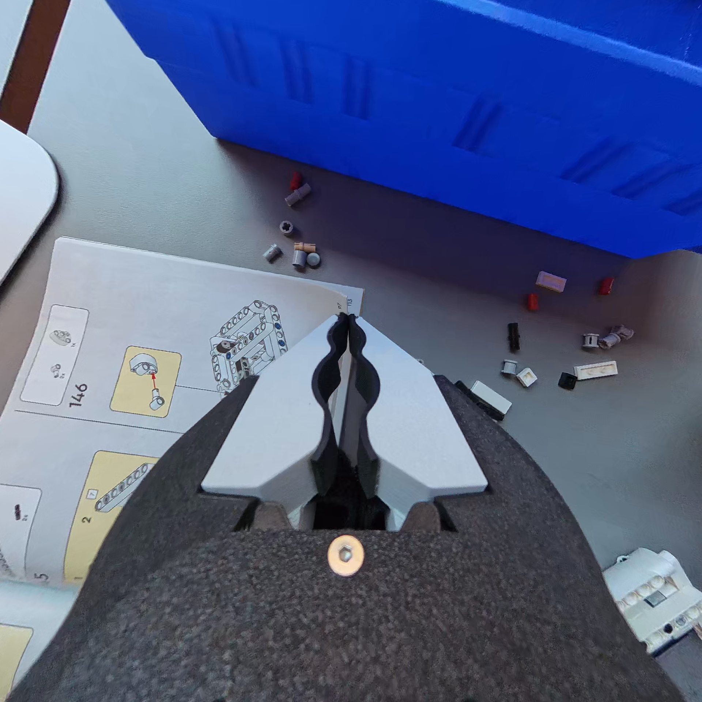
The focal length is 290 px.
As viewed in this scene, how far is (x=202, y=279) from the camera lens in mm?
170

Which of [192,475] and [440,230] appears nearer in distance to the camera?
[192,475]

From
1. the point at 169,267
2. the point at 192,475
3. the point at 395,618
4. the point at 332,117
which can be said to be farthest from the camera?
the point at 169,267

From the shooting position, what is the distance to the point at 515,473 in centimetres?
6.7

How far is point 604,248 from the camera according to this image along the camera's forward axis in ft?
0.578

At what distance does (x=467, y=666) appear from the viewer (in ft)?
0.128

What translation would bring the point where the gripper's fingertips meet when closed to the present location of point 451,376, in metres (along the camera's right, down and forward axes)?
(0.060, 0.030, 0.022)

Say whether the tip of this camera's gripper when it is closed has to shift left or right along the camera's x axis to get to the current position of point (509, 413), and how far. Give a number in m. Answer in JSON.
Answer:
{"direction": "right", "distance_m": 0.094}

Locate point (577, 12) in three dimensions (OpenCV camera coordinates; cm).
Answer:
(13.8, -20.5, 17.9)

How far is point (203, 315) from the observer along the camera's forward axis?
169 millimetres

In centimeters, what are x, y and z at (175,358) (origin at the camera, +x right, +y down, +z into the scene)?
(-9.9, 0.4, 16.7)

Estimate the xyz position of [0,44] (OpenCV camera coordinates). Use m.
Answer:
(-0.202, -0.176, 0.169)

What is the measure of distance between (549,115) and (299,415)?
0.126 metres

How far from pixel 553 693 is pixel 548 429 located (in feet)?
0.549

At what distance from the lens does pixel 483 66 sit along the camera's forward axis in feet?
0.285

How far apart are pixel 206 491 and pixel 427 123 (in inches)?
5.69

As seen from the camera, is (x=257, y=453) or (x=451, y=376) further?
(x=451, y=376)

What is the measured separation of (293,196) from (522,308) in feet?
0.492

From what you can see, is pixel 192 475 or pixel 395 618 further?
pixel 192 475

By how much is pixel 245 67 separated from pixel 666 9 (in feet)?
0.874

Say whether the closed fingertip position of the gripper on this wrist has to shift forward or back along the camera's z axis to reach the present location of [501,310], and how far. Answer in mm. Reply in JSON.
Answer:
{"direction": "forward", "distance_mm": 24}

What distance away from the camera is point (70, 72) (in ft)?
0.559

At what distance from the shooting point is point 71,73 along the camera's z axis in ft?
0.559

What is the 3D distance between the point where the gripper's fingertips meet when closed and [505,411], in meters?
0.105

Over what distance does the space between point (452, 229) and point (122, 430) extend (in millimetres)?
219

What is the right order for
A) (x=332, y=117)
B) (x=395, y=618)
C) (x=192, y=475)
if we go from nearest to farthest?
(x=395, y=618) → (x=192, y=475) → (x=332, y=117)

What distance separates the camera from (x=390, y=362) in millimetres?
103
